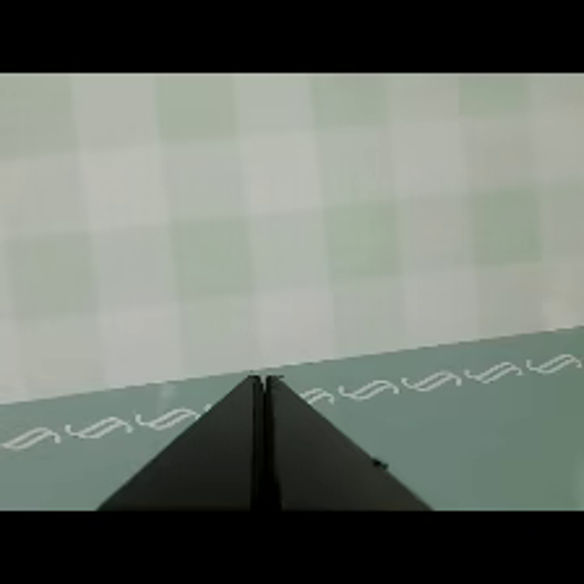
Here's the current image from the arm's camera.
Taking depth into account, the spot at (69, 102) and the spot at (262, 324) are 0.144 m apart.
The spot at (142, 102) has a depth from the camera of 0.307 m.
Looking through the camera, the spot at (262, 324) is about 0.320 m away.
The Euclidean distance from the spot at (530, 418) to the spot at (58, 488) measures 0.251 m.
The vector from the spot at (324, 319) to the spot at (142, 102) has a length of 0.141 m.
